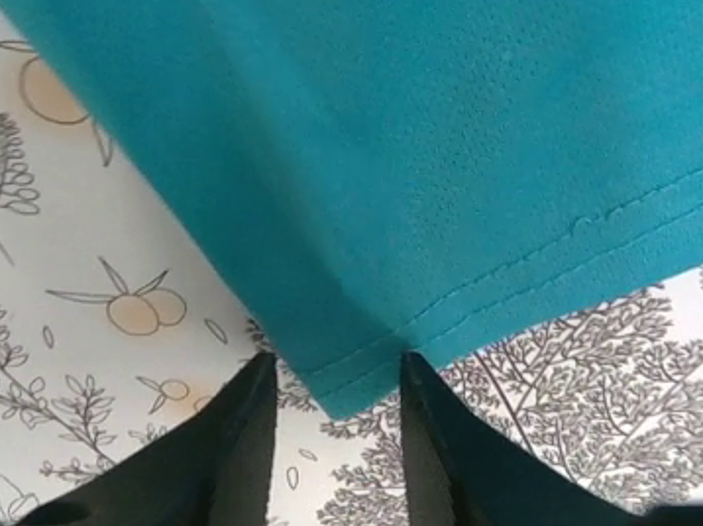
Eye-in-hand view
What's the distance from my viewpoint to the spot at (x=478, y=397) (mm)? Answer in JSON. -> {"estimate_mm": 172}
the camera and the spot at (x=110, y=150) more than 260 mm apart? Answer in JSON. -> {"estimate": false}
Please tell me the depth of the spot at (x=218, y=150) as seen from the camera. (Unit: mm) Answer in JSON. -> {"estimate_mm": 121}
